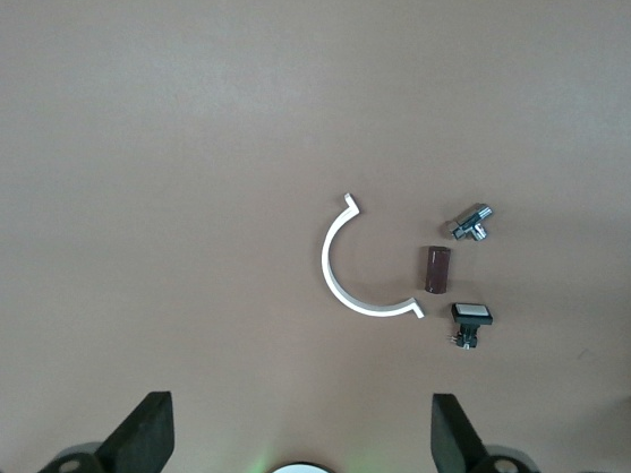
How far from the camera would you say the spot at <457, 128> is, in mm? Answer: Around 568 millimeters.
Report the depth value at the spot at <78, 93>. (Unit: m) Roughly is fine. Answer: Around 0.61 meters.
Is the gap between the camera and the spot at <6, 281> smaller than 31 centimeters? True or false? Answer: False.
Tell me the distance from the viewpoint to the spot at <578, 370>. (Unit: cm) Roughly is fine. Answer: Around 62 centimeters.
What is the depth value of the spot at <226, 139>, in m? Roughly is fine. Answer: Around 0.60 meters.
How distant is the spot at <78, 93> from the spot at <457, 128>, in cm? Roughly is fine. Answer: Around 51 centimeters.
